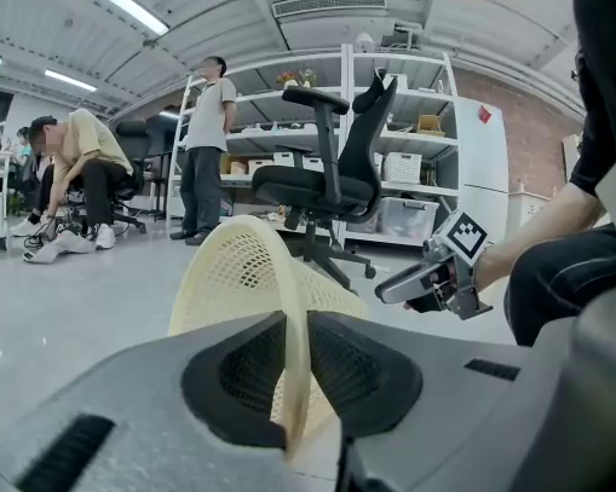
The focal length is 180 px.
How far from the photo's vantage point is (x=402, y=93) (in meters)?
1.155

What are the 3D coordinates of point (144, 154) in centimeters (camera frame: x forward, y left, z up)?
(127.6, 163.6, 87.8)

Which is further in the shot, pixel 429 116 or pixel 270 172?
pixel 429 116

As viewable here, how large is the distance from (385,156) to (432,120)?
60.8 centimetres

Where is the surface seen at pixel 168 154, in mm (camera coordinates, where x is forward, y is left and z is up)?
(2095, 2107, 1346)

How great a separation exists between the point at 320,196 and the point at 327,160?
136 mm

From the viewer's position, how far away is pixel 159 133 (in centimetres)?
206.7

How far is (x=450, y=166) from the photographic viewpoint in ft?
4.404

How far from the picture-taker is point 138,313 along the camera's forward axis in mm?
394

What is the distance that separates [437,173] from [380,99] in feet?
4.525

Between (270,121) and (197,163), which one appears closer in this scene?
(197,163)

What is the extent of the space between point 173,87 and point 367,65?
361.2 centimetres

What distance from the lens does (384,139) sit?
4.329 feet

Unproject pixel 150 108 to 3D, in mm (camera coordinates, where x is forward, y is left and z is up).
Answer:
(2469, 3448, 2935)

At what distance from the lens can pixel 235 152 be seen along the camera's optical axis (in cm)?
204.3

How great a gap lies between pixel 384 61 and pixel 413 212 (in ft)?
4.835

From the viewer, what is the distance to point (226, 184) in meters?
1.962

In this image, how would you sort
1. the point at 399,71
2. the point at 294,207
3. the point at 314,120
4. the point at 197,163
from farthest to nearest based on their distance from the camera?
the point at 314,120 > the point at 399,71 > the point at 197,163 > the point at 294,207

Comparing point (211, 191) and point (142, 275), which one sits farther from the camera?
point (211, 191)

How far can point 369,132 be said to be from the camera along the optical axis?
71.5 cm

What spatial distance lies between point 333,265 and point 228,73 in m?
2.355

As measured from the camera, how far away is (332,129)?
1.806ft

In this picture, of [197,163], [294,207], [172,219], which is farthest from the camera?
[172,219]
